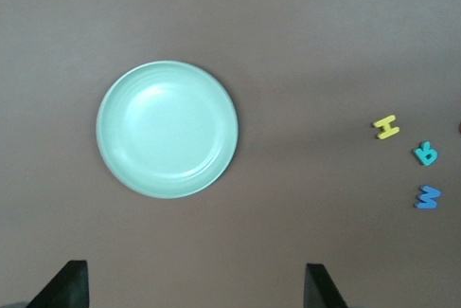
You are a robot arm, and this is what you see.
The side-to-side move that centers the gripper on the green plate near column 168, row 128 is sixty-nine millimetres to the left.
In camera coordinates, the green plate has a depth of five hundred forty-seven millimetres.
